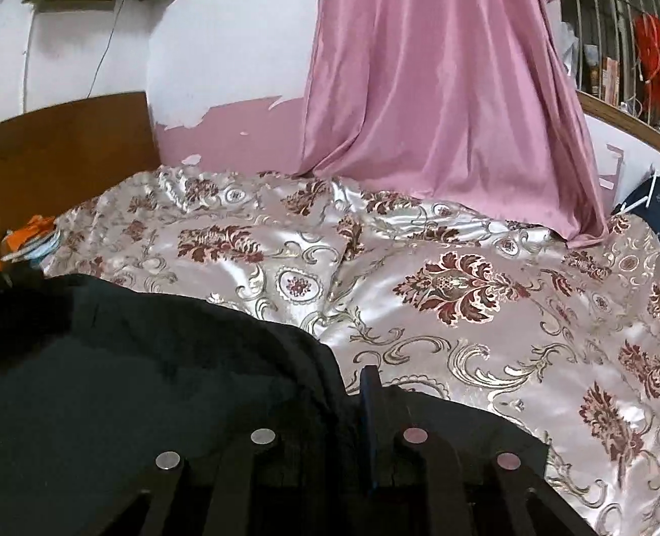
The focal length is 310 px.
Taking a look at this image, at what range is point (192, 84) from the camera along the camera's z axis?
3.787ft

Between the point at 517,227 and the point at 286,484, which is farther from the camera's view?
the point at 517,227

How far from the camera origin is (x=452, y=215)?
0.811 meters

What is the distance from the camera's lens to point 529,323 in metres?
0.316

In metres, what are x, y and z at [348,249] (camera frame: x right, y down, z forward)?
(0.032, -0.033, 0.559)

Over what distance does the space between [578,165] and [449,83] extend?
49.2 centimetres

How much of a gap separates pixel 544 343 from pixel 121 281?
0.582 meters

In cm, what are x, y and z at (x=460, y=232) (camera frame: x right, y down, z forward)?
(33.6, -9.6, 75.7)

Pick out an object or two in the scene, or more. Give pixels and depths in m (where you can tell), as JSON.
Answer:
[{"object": "pink curtain", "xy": [438, 91], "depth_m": 0.893}, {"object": "brown wooden headboard", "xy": [42, 152]}, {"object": "black garment", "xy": [140, 386]}, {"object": "floral satin bedspread", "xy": [534, 310], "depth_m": 0.336}, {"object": "barred window", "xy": [635, 46]}]

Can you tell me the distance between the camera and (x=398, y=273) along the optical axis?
0.455 meters

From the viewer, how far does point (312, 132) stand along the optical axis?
99.1 cm

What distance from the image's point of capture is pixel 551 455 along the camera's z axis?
0.582 feet

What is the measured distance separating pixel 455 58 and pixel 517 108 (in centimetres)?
25.9

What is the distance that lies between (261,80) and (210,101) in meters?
0.267

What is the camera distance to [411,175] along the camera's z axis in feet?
3.495

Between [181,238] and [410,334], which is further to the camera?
[181,238]

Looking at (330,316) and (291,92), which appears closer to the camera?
(330,316)

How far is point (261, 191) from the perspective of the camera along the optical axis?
88.1cm
